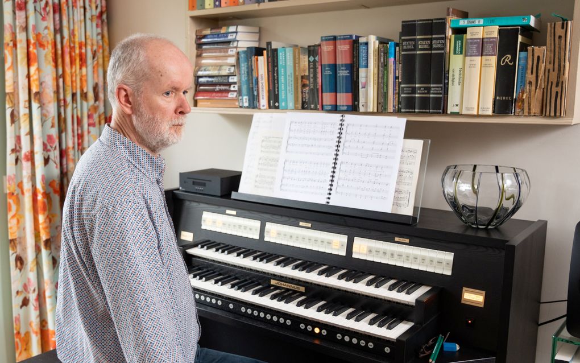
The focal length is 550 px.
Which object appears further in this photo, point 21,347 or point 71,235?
point 21,347

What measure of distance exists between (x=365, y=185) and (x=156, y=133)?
0.84m

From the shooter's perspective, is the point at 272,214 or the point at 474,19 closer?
the point at 474,19

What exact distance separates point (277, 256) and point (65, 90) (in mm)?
1523

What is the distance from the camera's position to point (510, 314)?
167 cm

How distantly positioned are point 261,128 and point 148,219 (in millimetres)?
1105

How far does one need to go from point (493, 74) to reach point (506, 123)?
0.70 ft

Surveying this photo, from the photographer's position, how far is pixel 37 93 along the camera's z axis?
2697mm

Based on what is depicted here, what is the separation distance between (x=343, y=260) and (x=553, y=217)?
2.62 ft

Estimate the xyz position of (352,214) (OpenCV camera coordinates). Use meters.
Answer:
(0.23, 0.12, 1.98)

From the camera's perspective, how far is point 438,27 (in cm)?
187

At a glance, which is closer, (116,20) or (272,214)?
(272,214)

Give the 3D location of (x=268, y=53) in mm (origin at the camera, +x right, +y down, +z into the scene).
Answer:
(-93, -544, 2316)

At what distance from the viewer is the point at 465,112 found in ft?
6.13

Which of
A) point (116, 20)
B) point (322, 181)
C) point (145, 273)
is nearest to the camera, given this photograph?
point (145, 273)

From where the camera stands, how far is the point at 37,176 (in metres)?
2.75

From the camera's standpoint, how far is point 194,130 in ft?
9.71

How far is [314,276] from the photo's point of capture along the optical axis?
1967 millimetres

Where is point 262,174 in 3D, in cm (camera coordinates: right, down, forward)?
(-11, -3, 225)

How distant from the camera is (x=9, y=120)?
266cm

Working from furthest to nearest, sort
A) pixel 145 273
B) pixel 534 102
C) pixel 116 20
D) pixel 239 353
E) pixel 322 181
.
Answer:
pixel 116 20 → pixel 239 353 → pixel 322 181 → pixel 534 102 → pixel 145 273

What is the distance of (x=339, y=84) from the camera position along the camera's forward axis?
83.4 inches

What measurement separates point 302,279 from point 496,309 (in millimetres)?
660
